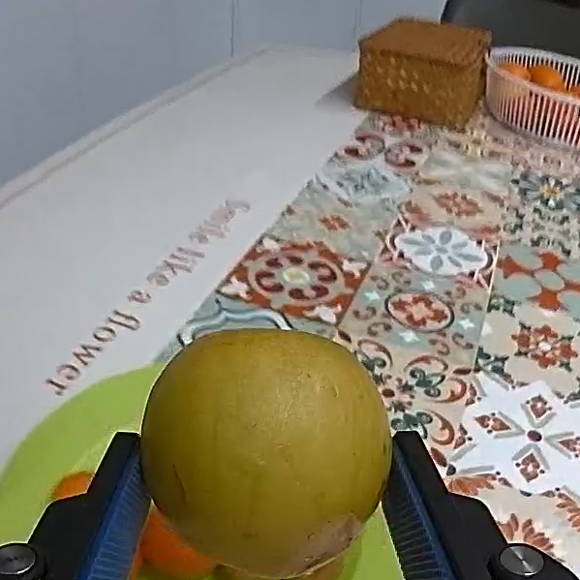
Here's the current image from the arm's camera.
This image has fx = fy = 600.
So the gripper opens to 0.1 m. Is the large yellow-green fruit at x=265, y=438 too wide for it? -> no
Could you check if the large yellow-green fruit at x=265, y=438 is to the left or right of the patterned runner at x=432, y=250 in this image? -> left
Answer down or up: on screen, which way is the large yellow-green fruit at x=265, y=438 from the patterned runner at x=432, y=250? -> down
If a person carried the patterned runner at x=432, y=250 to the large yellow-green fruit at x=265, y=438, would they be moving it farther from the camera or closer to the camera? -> closer
